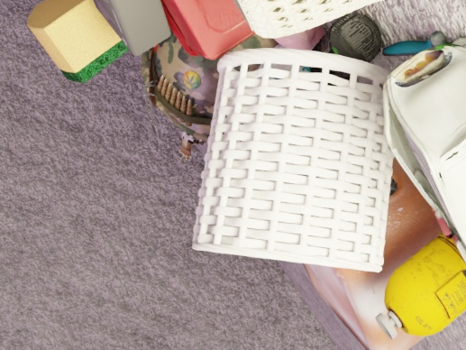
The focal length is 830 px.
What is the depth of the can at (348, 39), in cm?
86.0
